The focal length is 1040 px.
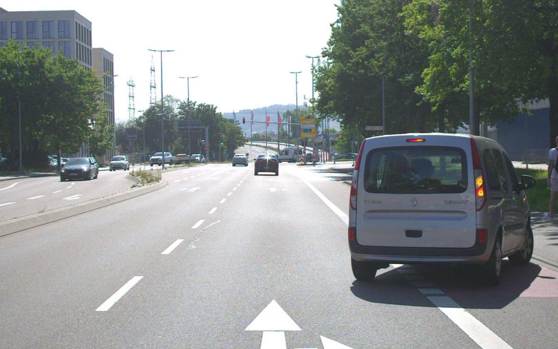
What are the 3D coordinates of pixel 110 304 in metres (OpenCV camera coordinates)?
(-1.70, 1.31, 10.56)

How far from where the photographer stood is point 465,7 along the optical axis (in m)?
30.3

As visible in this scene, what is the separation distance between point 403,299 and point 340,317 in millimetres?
1522

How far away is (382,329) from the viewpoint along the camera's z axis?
918 cm

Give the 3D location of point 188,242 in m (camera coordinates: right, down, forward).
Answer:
(-1.58, 1.18, 18.27)

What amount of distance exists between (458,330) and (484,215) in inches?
104

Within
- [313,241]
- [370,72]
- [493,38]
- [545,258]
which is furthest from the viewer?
[370,72]

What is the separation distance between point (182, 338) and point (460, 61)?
2992 centimetres

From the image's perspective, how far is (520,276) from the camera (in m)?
13.3

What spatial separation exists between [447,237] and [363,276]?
118 centimetres

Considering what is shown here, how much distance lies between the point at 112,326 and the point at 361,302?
9.23 feet

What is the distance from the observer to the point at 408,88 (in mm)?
62804

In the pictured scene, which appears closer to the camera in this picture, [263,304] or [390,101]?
[263,304]

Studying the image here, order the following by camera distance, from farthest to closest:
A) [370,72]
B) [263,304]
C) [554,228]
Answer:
[370,72] → [554,228] → [263,304]

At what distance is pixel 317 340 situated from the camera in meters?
8.67

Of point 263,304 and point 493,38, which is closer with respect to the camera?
point 263,304

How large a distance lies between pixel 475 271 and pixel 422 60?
41.7 metres

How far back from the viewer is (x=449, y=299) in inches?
439

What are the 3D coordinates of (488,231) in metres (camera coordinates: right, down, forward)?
(2.34, 0.63, 11.67)

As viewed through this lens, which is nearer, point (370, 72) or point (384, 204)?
point (384, 204)

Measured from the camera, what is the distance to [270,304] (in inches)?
427

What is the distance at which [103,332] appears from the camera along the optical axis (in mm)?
8960

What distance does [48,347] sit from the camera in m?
8.29
